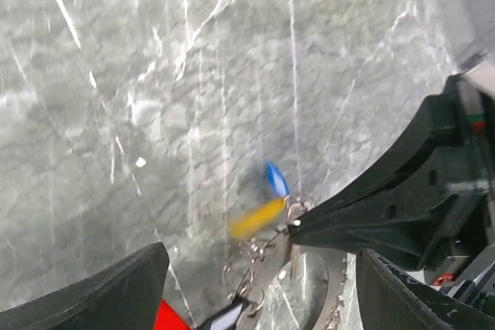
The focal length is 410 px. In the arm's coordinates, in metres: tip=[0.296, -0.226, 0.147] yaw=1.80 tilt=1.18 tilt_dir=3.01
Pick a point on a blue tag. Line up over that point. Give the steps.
Blue tag: at (275, 177)
Spot straight below the gripper: (124, 261)
Error right in the image ≈ 0.108 m
Error up in the image ≈ 0.068 m
Image right, in the arm's axes = (cos(yaw), sin(yaw)) = (cos(1.80), sin(1.80)) = (-0.227, 0.974)
Image up, in the arm's axes = (-sin(yaw), cos(yaw)) = (-0.974, -0.227)
Move = error right × image right + error up × image up = 0.108 × (-0.227, 0.974) + 0.068 × (-0.974, -0.227) = (-0.091, 0.090) m
Goal = tip + move = (0.296, -0.226) + (-0.091, 0.090) = (0.205, -0.136) m
Length of the move = √((-0.091)² + 0.090²) = 0.128 m
Lined up before the move (within 0.02 m)? 0.128 ≥ 0.02, so no
